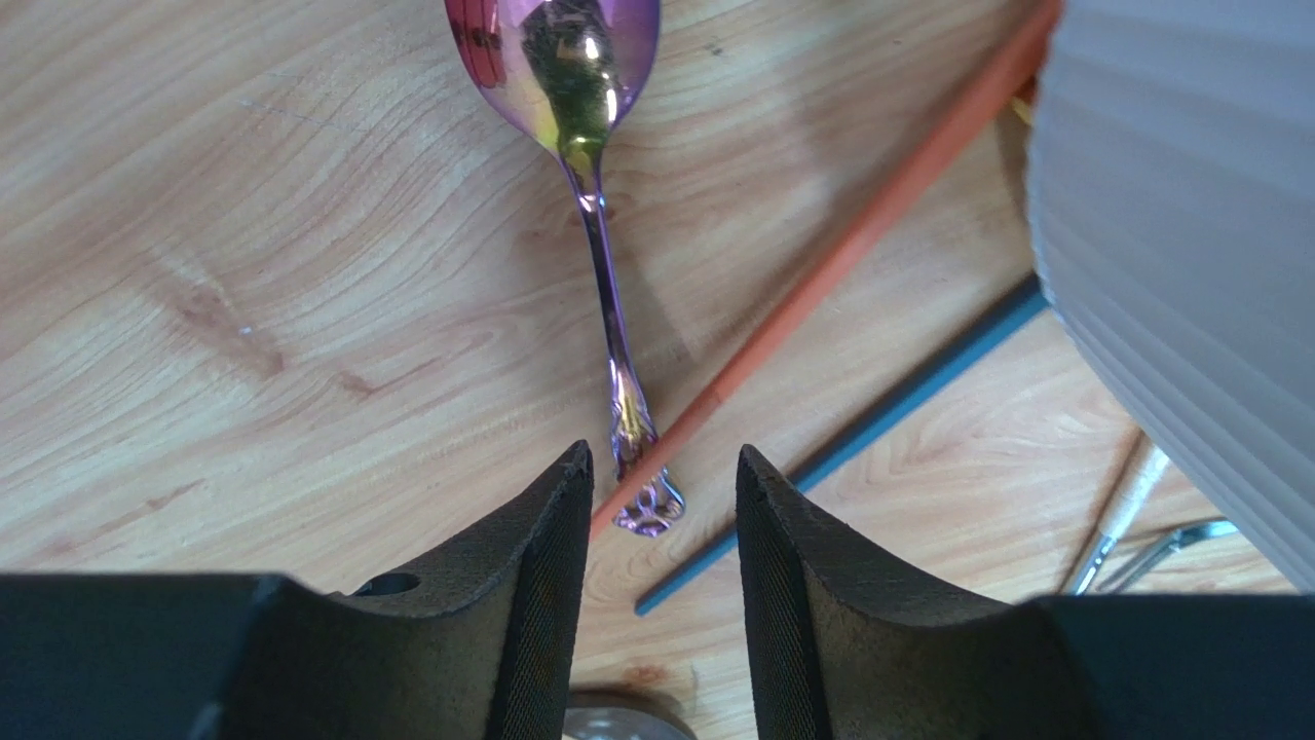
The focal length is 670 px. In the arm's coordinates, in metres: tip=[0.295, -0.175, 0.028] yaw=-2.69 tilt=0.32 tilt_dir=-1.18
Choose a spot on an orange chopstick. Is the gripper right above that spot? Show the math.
Orange chopstick: at (865, 231)
Where the gripper would land: (662, 405)
Error right in the picture ≈ 0.043 m
Error up in the picture ≈ 0.046 m
Picture right, in the arm's axes = (cos(yaw), sin(yaw)) = (cos(-2.69), sin(-2.69)) = (-0.900, -0.436)
Picture up, in the arm's axes = (-sin(yaw), cos(yaw)) = (0.436, -0.900)
Move = error right · picture right + error up · picture up = 0.043 · (-0.900, -0.436) + 0.046 · (0.436, -0.900) = (-0.019, -0.060) m
Goal = tip + move = (0.295, -0.175) + (-0.019, -0.060) = (0.276, -0.235) m
Distance to move = √((-0.019)² + (-0.060)²) = 0.063 m
Lined up (within 0.02 m)? 0.063 ≥ 0.02, so no
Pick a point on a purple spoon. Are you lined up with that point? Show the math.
Purple spoon: at (591, 231)
Where the gripper would land: (662, 405)
Error right in the picture ≈ -0.014 m
Error up in the picture ≈ 0.048 m
Picture right, in the arm's axes = (cos(yaw), sin(yaw)) = (cos(-2.69), sin(-2.69)) = (-0.900, -0.436)
Picture up, in the arm's axes = (-sin(yaw), cos(yaw)) = (0.436, -0.900)
Move = error right · picture right + error up · picture up = -0.014 · (-0.900, -0.436) + 0.048 · (0.436, -0.900) = (0.034, -0.037) m
Goal = tip + move = (0.295, -0.175) + (0.034, -0.037) = (0.329, -0.212) m
Distance to move = √(0.034² + (-0.037)²) = 0.050 m
Lined up (within 0.02 m)? 0.050 ≥ 0.02, so no
